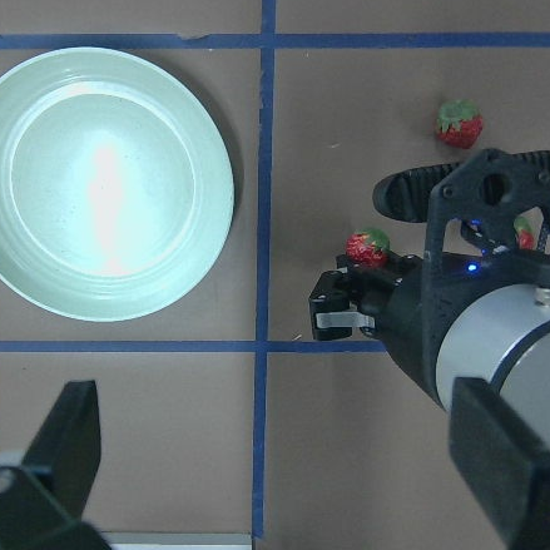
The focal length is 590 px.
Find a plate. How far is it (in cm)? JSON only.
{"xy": [94, 179], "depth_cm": 43.5}
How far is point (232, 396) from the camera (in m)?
0.499
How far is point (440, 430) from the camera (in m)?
0.508
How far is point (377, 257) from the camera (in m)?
0.430
